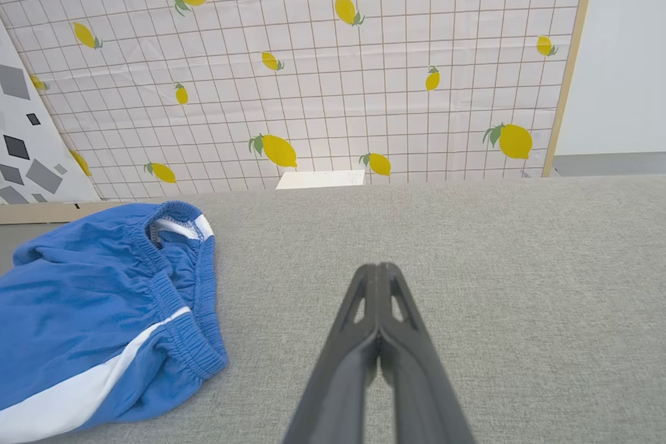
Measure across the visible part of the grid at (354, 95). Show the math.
True span ≈ 125.7 cm
Opposite edges: (41, 95), (558, 95)
Span in pixels = 558 - 41 = 517 px
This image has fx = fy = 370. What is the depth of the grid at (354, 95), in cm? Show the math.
Distance = focal length · true span / span in pixels = 370 · 125.7 / 517 = 90.0 cm
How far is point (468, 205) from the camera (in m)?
0.388
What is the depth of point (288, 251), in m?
0.342
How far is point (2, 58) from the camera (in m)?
0.841
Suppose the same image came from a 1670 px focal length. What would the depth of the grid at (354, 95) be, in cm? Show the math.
Distance = focal length · true span / span in pixels = 1670 · 125.7 / 517 = 406.0 cm
